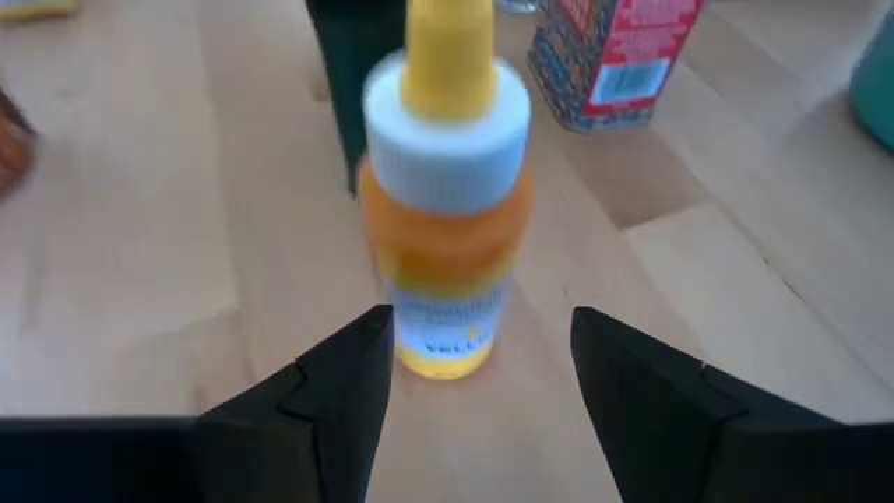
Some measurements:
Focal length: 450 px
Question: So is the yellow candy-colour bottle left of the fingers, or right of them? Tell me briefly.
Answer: Relative to my fingers, the yellow candy-colour bottle is on my left.

